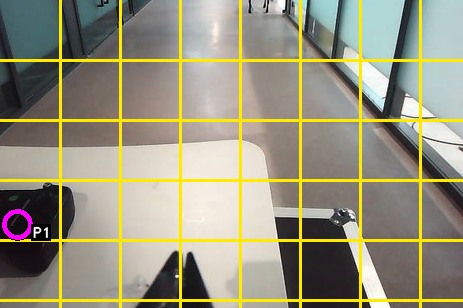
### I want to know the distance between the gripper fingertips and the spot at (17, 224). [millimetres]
380 mm

